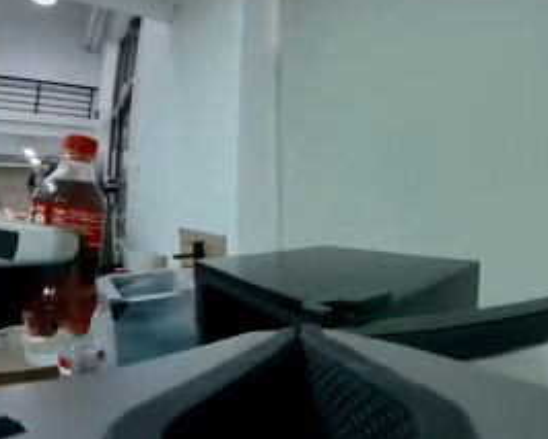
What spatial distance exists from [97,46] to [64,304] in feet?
22.597

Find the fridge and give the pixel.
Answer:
(336,287)

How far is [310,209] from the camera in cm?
124.1

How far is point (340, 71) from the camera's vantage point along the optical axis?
1056 mm

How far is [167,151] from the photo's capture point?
1.952m

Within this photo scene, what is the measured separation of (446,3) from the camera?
0.701 metres

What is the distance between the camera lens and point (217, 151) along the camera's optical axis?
4.621 feet

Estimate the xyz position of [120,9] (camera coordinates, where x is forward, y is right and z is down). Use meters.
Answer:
(1.818, -1.137, -1.447)

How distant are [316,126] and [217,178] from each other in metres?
0.516

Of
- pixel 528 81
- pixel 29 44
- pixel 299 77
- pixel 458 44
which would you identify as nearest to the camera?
pixel 528 81

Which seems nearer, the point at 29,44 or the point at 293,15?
the point at 293,15

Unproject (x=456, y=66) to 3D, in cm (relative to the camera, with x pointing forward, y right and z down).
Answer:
(71.8, 51.1, -42.0)

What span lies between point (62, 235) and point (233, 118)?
46.19 inches

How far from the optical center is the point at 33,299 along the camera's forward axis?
209mm

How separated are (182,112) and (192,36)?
0.477m

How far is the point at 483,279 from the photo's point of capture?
0.730 meters

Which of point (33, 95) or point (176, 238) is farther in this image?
point (33, 95)

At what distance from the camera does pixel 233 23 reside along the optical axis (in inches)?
50.54
